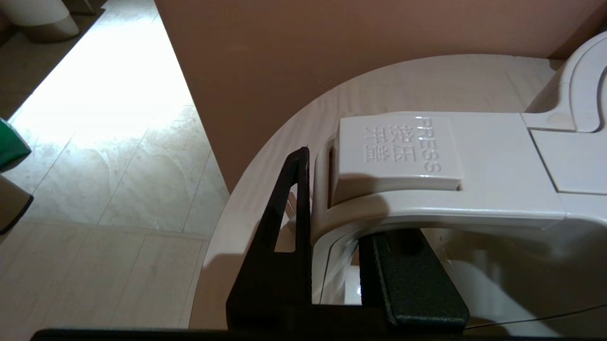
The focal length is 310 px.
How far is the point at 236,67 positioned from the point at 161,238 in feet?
2.74

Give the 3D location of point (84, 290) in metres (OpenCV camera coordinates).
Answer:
(-0.728, 0.385, 1.010)

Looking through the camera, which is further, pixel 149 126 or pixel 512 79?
pixel 149 126

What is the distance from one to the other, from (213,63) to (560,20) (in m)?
0.51

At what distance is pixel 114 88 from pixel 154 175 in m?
0.65

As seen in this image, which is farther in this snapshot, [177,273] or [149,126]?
[149,126]

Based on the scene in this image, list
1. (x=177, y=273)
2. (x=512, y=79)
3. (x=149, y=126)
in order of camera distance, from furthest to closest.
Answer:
(x=149, y=126), (x=177, y=273), (x=512, y=79)

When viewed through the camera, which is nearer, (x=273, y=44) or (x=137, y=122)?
(x=273, y=44)

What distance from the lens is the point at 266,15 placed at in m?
0.42

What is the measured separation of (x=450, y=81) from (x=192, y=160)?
1110 mm

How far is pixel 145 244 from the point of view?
109.9 cm

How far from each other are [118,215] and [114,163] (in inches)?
10.69

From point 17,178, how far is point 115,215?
510mm

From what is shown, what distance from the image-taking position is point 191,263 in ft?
3.47

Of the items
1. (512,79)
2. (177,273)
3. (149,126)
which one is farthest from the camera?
(149,126)

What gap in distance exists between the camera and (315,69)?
49.7cm

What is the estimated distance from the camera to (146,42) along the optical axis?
5.868 ft

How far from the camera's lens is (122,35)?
1837 millimetres

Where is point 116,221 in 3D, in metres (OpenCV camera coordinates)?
(-0.706, 0.181, 1.155)

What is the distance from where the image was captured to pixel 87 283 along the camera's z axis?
1.02 m

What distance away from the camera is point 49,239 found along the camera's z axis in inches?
44.06

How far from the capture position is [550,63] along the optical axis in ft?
1.51

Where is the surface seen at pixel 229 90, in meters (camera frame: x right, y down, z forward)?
(-0.131, -0.147, 0.543)
